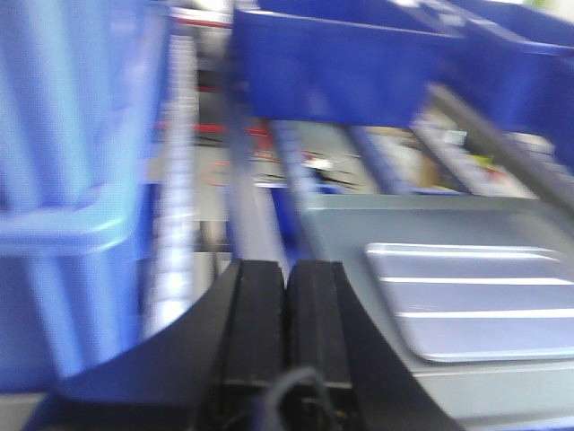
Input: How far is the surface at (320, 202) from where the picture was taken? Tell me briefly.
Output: Looks like 54.6 centimetres.
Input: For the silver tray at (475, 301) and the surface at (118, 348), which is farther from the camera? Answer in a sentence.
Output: The silver tray at (475, 301) is deeper.
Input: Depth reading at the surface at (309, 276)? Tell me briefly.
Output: About 10.4 centimetres from the camera.
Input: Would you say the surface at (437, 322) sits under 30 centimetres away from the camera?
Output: no
